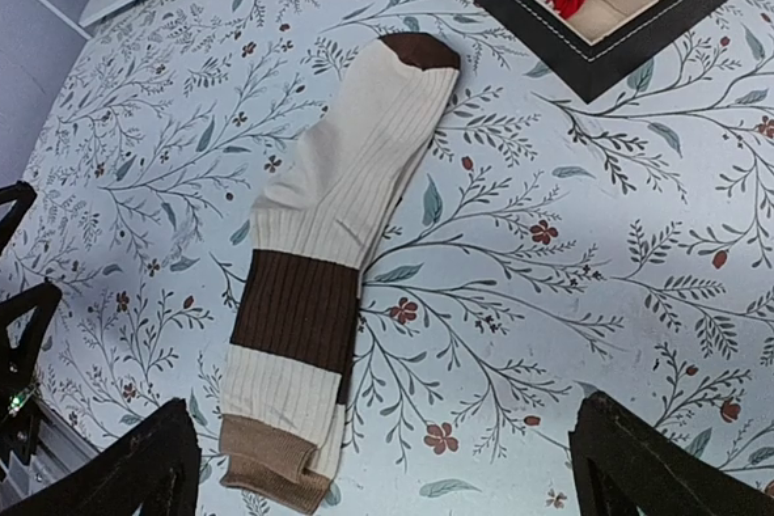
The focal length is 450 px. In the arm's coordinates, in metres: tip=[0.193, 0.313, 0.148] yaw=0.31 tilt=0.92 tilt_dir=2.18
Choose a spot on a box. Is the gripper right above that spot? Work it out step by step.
Box: at (621, 37)
Going straight down, the gripper lands at: (482, 401)
Error right in the picture ~ 0.106 m
Error up in the picture ~ 0.171 m
Picture right, in the arm's axes = (cos(yaw), sin(yaw)) = (cos(0.31), sin(0.31)) = (0.952, 0.305)
Picture up, in the arm's axes = (-sin(yaw), cos(yaw)) = (-0.305, 0.952)
Move = error right * picture right + error up * picture up = 0.106 * (0.952, 0.305) + 0.171 * (-0.305, 0.952) = (0.049, 0.195) m
Goal = tip + move = (0.193, 0.313) + (0.049, 0.195) = (0.242, 0.508) m
Distance to move = sqrt(0.049**2 + 0.195**2) = 0.201 m
Lined up (within 0.02 m)? 0.201 >= 0.02, so no
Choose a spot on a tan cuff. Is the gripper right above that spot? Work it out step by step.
Tan cuff: at (275, 449)
Going straight down, the gripper lands at: (482, 401)
Error right in the picture ~ -0.115 m
Error up in the picture ~ -0.028 m
Picture right, in the arm's axes = (cos(yaw), sin(yaw)) = (cos(0.31), sin(0.31)) = (0.952, 0.305)
Picture up, in the arm's axes = (-sin(yaw), cos(yaw)) = (-0.305, 0.952)
Move = error right * picture right + error up * picture up = -0.115 * (0.952, 0.305) + (-0.028) * (-0.305, 0.952) = (-0.101, -0.062) m
Goal = tip + move = (0.193, 0.313) + (-0.101, -0.062) = (0.092, 0.251) m
Distance to move = sqrt((-0.101)**2 + (-0.062)**2) = 0.119 m
Lined up (within 0.02 m)? 0.119 >= 0.02, so no
